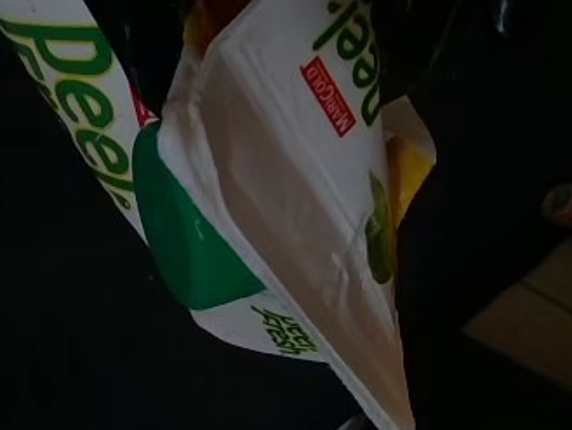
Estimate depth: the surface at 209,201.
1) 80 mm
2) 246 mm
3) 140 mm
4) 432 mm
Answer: 1
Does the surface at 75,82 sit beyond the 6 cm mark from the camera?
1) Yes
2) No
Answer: 1
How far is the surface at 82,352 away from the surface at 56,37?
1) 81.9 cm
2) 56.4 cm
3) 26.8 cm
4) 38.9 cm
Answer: 2
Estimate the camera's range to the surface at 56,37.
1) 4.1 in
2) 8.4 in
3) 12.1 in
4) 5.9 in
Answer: 1
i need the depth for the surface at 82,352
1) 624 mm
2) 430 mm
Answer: 1
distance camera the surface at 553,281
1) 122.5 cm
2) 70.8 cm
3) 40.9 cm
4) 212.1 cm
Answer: 2
